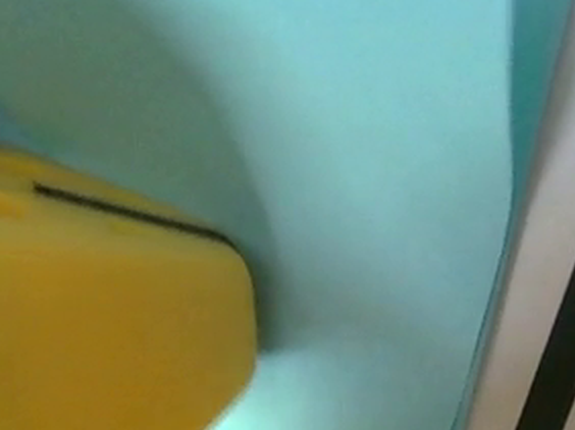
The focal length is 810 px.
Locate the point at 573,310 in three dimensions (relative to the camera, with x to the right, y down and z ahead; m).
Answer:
(0.025, 0.008, 0.069)

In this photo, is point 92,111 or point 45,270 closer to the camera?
point 45,270

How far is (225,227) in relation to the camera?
0.088m

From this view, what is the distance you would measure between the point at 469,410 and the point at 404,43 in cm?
3.4

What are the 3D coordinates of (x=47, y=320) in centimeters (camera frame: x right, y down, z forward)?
(-1.9, 0.8, 6.1)

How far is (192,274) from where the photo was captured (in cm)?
7.5

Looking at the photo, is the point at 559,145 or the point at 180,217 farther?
the point at 180,217

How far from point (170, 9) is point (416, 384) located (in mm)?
46

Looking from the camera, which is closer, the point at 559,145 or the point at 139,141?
the point at 559,145

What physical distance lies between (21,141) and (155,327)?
4.5 cm

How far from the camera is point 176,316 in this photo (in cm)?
7.4

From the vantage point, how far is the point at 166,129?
0.091m

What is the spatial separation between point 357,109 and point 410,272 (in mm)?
16

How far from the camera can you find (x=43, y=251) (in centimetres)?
6.1

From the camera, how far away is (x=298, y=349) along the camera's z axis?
0.280 ft

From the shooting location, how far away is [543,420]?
2.84 inches

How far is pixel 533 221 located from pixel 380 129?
1.6 cm

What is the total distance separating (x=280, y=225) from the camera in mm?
83

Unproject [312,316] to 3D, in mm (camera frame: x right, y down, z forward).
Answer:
(3, 11, 83)

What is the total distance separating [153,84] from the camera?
91mm
